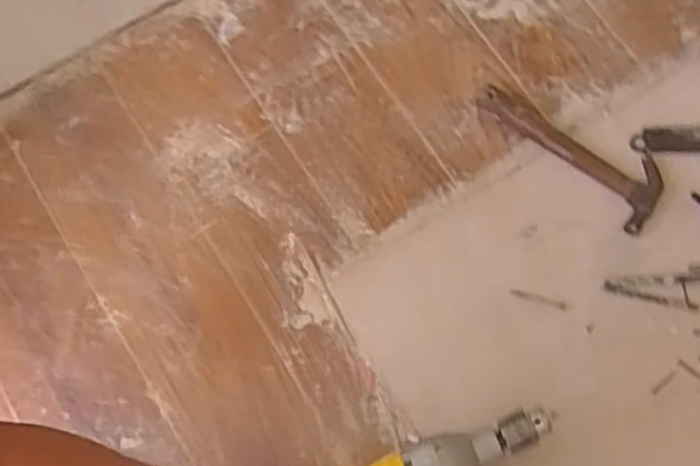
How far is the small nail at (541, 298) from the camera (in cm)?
87.3
